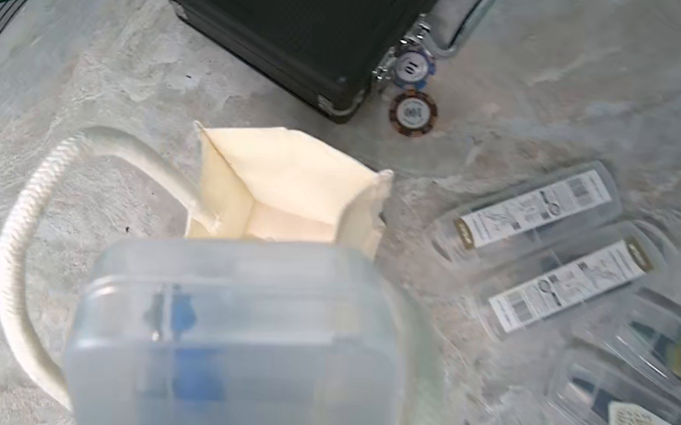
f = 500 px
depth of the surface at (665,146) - 18.5 inches
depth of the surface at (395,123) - 18.3 inches
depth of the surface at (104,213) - 16.6 inches
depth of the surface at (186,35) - 18.4 inches
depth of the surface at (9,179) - 16.7 inches
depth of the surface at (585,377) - 16.5 inches
